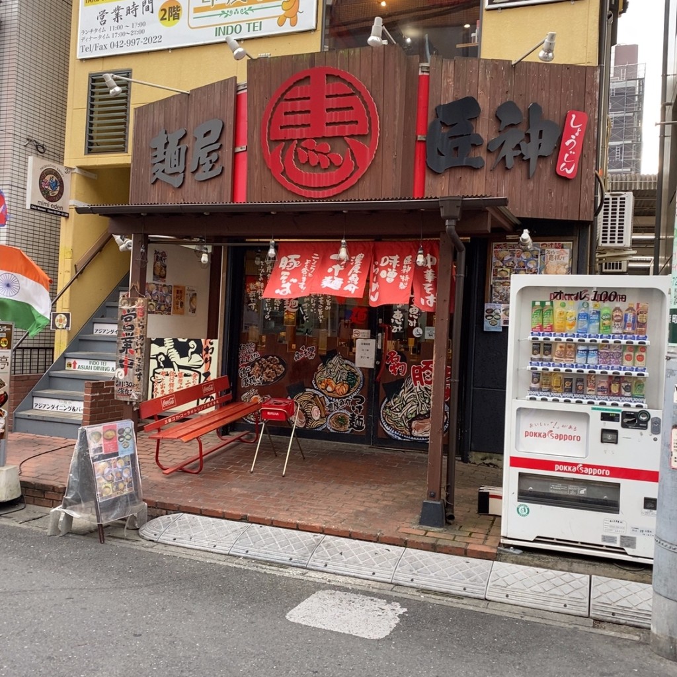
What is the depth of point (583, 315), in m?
5.730
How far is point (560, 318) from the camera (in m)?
5.793
